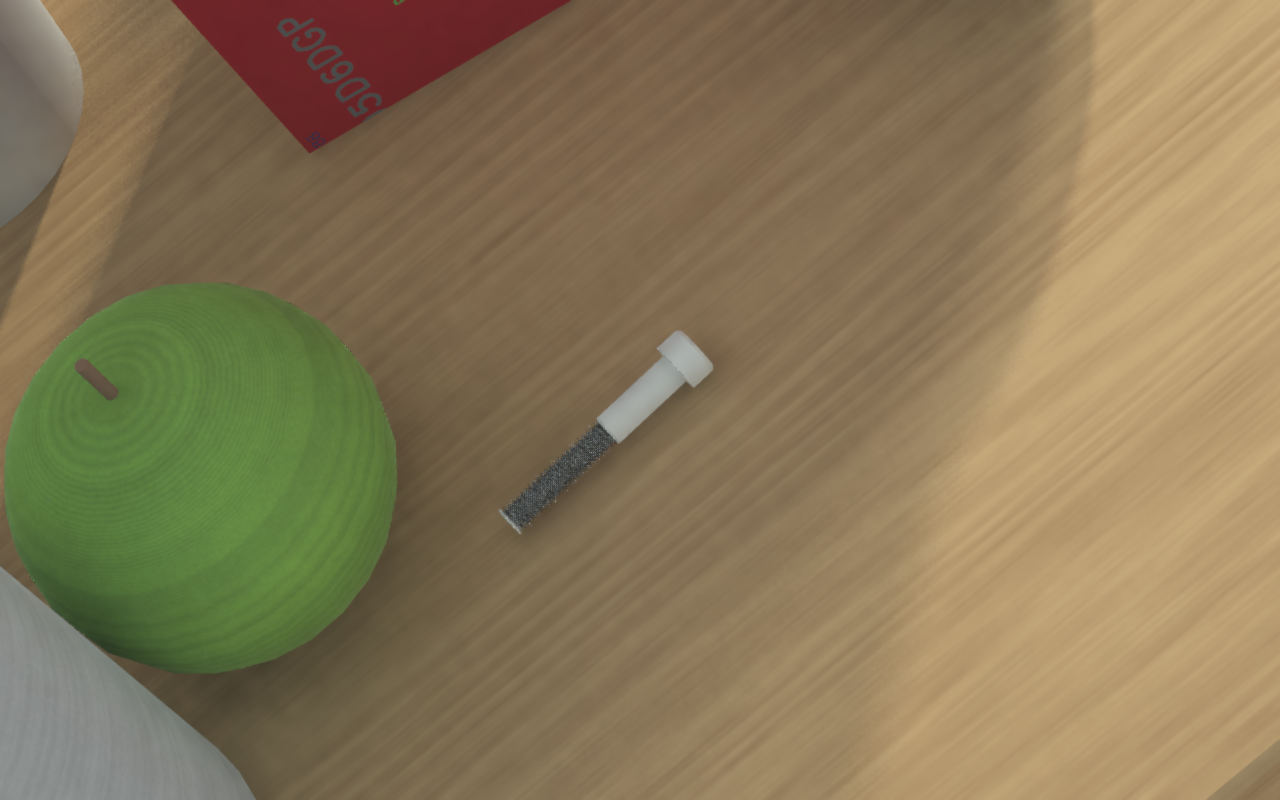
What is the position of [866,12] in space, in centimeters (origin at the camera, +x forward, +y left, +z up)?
(76.5, -4.0, 6.9)

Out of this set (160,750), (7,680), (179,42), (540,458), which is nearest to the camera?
(7,680)

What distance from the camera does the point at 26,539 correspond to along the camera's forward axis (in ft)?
2.363

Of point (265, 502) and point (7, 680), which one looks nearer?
point (7, 680)

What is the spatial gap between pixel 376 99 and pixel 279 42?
1.07 inches

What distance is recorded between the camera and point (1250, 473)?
689mm

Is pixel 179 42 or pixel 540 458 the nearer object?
pixel 540 458

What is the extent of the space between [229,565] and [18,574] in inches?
3.52

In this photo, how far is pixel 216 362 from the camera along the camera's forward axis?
711 millimetres

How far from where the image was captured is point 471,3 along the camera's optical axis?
78.5 centimetres

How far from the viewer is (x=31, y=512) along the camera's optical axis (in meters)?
0.717

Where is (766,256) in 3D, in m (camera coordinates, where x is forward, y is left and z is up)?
(0.749, -0.022, 0.025)

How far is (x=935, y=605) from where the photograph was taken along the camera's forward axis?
701 millimetres

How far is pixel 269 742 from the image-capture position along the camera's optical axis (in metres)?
0.743

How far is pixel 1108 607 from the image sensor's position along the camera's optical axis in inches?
27.10

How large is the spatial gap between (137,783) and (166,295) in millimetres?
89
